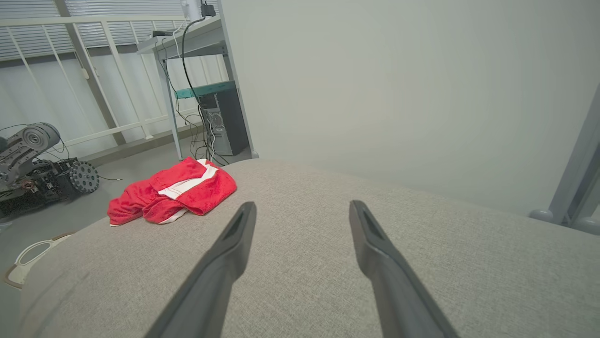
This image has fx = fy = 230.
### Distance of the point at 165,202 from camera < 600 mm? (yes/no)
Yes

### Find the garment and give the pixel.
173,192

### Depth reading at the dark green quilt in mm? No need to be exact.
I can't find the dark green quilt in this picture.

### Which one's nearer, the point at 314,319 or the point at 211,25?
Going with the point at 314,319.

